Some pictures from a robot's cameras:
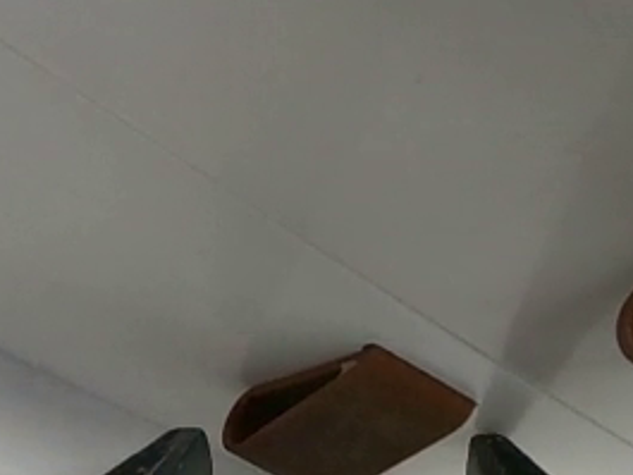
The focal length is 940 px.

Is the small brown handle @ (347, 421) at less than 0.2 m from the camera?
Yes.
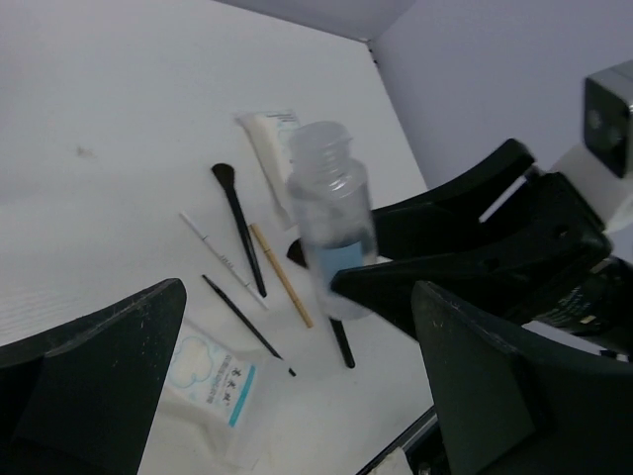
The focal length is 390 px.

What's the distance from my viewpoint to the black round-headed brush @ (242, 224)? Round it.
0.48 m.
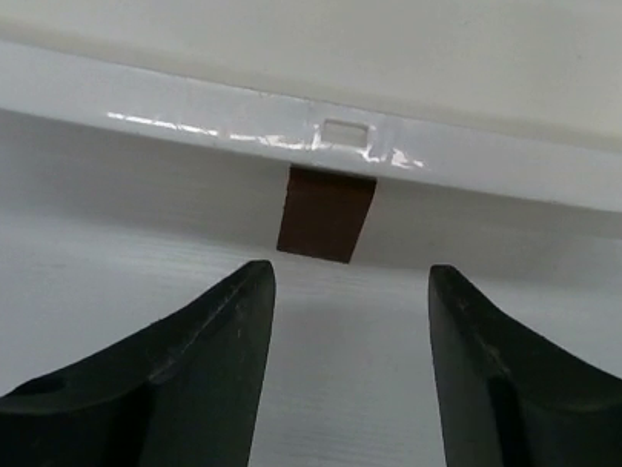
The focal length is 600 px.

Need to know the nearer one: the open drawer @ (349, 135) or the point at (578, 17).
The open drawer @ (349, 135).
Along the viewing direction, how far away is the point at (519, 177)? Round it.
0.13 m.
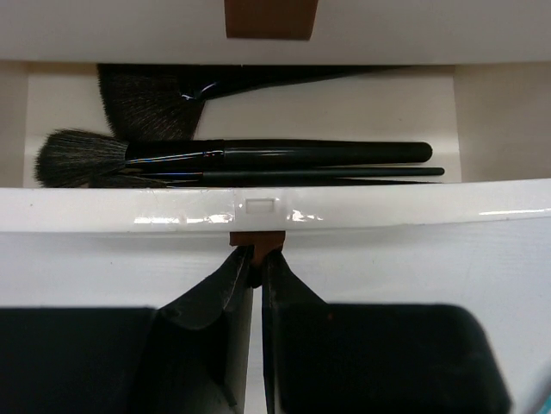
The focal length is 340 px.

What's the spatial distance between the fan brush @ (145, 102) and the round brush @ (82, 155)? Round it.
0.05 m.
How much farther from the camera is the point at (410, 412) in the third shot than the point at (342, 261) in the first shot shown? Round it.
0.15 m.
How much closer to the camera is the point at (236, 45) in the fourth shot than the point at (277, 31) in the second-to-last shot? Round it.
0.07 m.
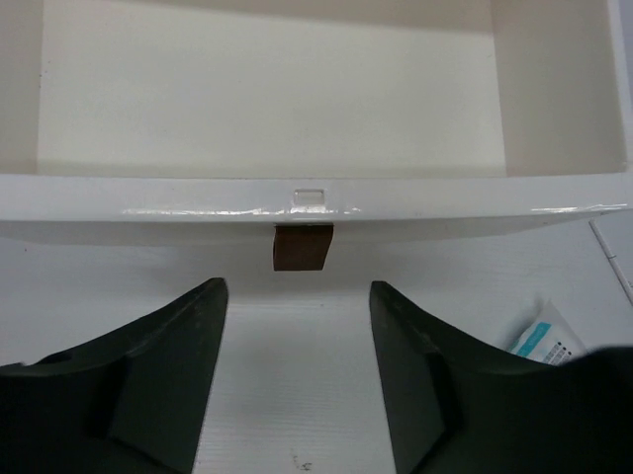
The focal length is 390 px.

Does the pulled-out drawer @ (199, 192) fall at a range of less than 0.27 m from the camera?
Yes.
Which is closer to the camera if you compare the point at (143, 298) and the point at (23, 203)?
The point at (23, 203).
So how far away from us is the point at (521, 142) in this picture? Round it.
0.19 m.
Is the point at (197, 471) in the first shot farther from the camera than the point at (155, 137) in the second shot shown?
No.
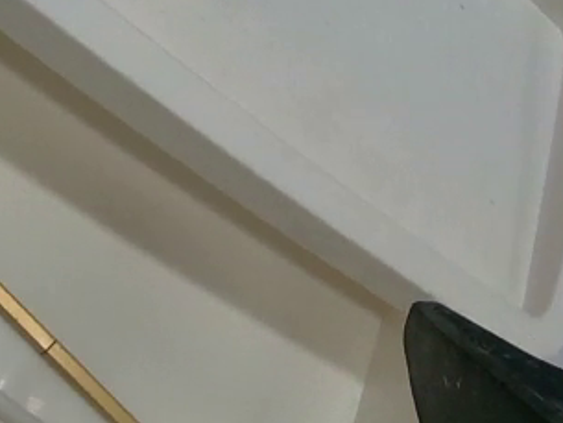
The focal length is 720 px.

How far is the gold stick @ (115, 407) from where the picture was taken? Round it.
0.26 m.
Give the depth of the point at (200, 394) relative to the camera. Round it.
0.29 m.
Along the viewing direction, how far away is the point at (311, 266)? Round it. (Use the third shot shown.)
0.26 m.
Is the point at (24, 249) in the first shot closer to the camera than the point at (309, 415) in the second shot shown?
Yes.
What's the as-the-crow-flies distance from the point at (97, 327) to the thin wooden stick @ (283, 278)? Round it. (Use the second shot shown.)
0.40 m.
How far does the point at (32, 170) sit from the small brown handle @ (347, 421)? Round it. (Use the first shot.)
0.06 m.
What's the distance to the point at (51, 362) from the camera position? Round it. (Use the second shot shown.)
0.07 m.
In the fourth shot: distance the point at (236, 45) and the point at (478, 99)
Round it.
0.15 m.
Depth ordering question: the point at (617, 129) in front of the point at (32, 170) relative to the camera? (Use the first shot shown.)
Yes.
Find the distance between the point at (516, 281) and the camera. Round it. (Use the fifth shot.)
0.36 m.
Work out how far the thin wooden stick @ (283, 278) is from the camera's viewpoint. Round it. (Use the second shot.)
0.49 m.
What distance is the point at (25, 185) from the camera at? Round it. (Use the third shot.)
0.26 m.
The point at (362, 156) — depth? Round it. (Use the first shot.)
0.09 m.
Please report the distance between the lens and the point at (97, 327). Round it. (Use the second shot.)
0.09 m.
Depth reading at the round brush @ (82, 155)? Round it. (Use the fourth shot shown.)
0.18 m.
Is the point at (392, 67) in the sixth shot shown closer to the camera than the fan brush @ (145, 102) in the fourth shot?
No.
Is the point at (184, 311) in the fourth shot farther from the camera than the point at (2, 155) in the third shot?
No.
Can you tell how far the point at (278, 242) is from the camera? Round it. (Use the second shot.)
0.51 m.
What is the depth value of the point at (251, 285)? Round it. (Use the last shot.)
0.31 m.
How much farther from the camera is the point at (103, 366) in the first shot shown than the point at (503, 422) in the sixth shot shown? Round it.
0.05 m.
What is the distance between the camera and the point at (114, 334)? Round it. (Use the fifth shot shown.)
0.09 m.
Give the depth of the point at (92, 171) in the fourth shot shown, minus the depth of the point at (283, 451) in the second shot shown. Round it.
-0.24 m.
